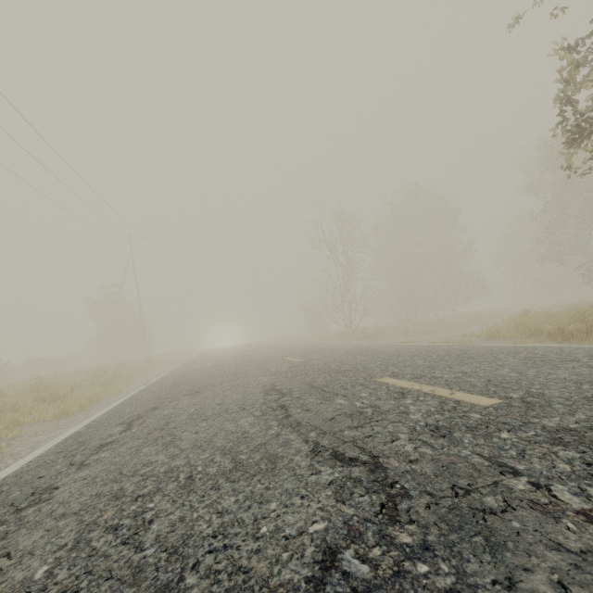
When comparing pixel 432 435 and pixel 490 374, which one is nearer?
pixel 432 435

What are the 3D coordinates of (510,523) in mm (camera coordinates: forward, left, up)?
(968, -700, -740)

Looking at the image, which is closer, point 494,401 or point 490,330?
point 494,401

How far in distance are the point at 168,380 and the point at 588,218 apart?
21.5 m

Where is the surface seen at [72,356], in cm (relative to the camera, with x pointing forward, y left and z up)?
(2502, 1888, -504)

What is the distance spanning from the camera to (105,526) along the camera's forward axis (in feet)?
4.44

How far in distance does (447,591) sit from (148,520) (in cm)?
123

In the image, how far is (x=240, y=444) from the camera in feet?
6.85

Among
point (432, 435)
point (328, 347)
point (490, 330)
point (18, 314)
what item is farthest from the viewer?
point (18, 314)

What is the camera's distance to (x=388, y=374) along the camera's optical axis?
3725 millimetres

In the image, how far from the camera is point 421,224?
97.5ft

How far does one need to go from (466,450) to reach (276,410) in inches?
68.0

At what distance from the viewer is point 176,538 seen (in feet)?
3.86

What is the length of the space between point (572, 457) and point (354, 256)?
20.3 meters

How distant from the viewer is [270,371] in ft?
19.1

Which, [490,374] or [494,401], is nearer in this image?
[494,401]

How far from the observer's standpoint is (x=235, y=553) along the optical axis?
40.8 inches

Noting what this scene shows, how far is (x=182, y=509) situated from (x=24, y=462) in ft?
7.65

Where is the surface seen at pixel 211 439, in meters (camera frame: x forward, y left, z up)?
(2.30, 0.66, -1.11)

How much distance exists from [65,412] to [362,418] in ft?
19.5

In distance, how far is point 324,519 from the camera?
3.72 feet

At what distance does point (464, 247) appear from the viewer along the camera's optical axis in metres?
32.8

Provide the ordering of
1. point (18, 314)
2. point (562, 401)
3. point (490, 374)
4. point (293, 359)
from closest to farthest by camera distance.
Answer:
point (562, 401) → point (490, 374) → point (293, 359) → point (18, 314)
